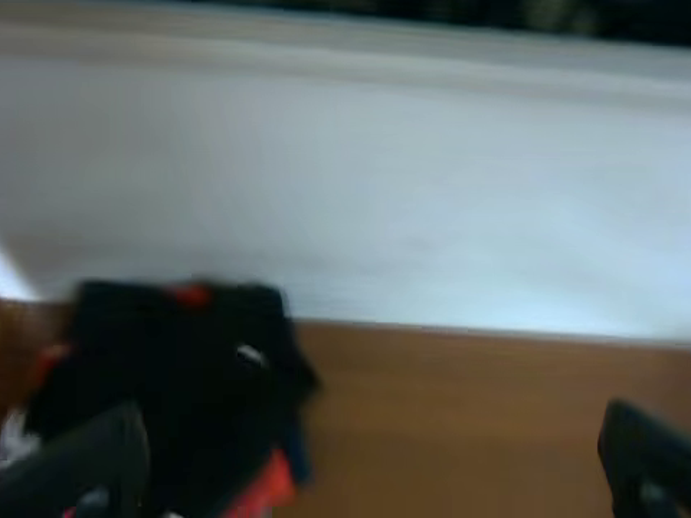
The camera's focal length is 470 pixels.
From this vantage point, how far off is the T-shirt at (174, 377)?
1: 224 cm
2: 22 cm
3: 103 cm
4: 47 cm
4
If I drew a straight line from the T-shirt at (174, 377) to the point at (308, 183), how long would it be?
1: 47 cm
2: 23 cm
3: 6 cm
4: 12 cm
2
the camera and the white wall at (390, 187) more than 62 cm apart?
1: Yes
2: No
2
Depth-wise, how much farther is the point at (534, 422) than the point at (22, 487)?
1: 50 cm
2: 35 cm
1
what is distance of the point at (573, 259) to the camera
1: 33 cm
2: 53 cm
2
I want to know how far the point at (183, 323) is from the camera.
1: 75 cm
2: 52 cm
2
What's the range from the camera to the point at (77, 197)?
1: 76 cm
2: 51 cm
2
